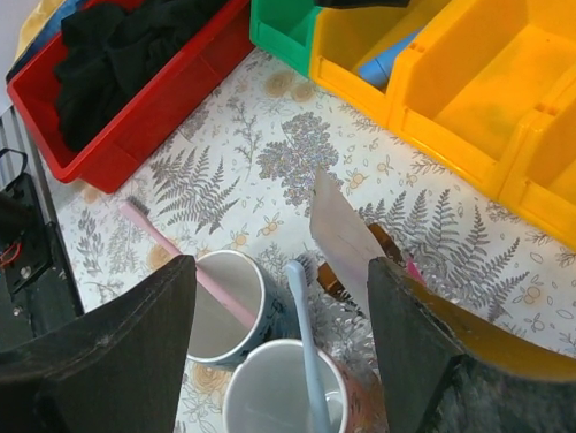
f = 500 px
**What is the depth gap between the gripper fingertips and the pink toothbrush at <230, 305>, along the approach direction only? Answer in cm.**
approx. 10.5 centimetres

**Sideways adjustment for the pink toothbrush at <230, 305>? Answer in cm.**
left 4.1 centimetres

